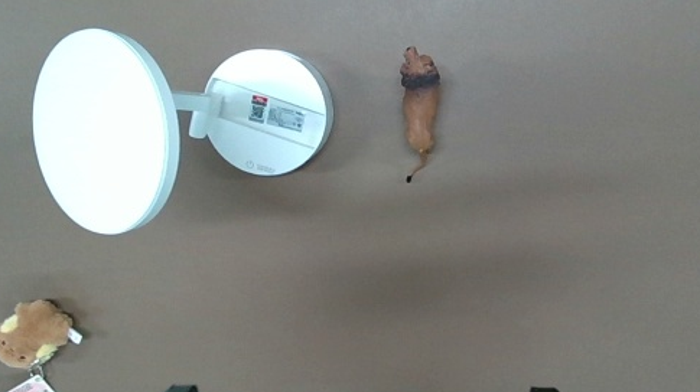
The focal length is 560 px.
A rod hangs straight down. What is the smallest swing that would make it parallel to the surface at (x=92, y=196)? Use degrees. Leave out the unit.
69
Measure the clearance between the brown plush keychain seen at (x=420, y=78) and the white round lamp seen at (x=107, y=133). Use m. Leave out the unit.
0.071
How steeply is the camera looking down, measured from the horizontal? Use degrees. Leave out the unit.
74
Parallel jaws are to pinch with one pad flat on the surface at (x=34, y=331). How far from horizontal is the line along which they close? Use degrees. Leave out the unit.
64
